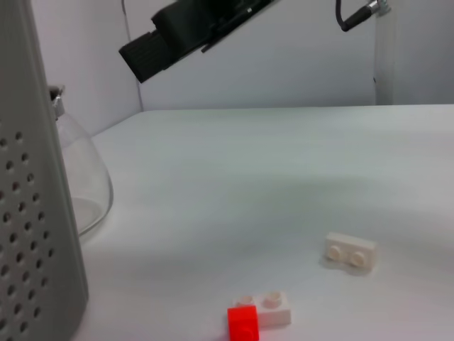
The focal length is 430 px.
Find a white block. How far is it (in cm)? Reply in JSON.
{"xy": [355, 251], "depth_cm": 28.2}
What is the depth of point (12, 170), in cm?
19.1
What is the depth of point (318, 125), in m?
0.581
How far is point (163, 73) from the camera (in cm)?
74.9
